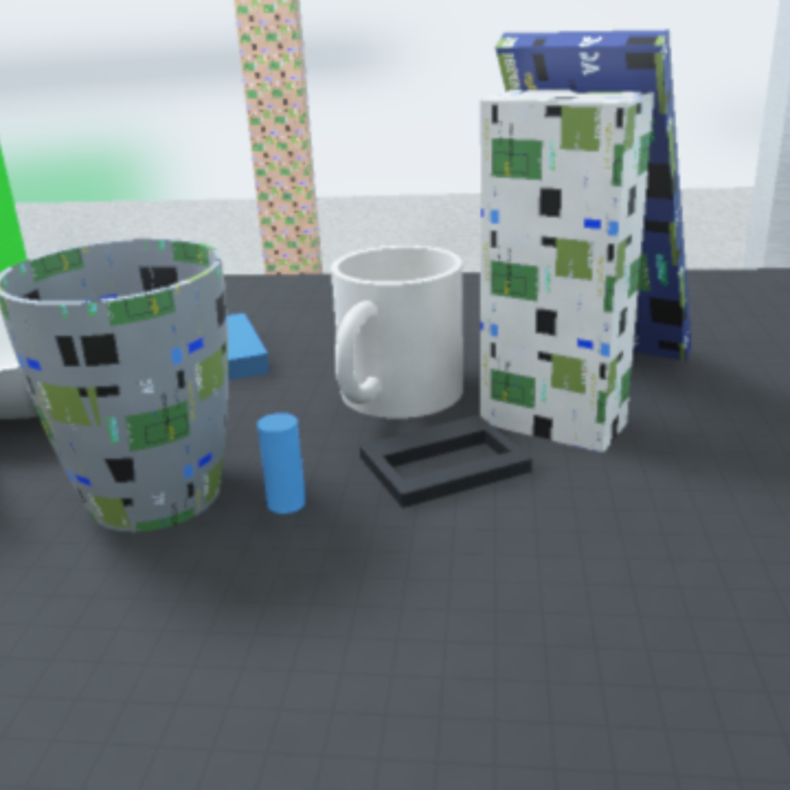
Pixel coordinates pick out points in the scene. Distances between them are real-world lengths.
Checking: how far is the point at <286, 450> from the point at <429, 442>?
86 mm.

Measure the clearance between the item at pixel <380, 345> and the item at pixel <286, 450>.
53 mm.

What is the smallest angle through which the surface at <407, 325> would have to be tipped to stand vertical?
0°.

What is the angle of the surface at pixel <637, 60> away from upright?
30°.

